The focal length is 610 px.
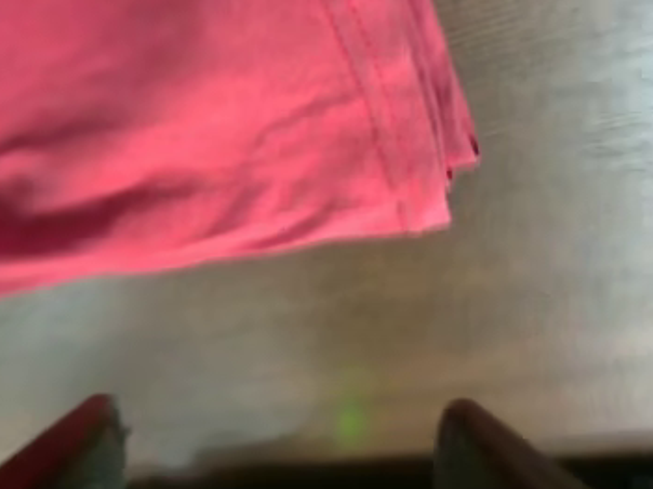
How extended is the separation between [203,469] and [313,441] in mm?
77

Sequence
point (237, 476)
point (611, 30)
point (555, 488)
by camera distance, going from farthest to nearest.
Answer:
point (237, 476) → point (611, 30) → point (555, 488)

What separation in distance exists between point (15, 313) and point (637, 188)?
238 mm

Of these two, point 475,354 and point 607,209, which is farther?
point 475,354

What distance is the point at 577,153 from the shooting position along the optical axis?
172mm

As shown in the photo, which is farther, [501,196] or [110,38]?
[501,196]

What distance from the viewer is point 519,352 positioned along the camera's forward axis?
0.784 ft

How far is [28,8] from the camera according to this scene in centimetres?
14.9

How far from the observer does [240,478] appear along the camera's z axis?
0.342 meters

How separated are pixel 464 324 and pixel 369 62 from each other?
0.388ft

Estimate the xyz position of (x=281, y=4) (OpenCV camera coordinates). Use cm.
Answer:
(-1.1, -5.7, 14.0)

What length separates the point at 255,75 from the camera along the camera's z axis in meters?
0.151

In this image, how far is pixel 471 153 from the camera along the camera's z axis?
0.165m

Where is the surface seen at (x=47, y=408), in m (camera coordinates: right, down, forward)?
(-0.146, 0.086, 0.310)

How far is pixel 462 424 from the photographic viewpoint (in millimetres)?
87

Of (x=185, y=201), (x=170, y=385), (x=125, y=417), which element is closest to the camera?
(x=185, y=201)

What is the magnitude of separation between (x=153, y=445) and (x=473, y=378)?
17.8 centimetres

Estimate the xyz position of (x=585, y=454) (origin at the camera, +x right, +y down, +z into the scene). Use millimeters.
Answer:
(116, 95, 288)

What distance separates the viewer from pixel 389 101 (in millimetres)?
153

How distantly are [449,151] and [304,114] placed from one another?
0.040 metres

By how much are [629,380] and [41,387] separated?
10.38 inches

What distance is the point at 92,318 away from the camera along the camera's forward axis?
0.249m

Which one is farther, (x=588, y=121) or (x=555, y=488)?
(x=588, y=121)
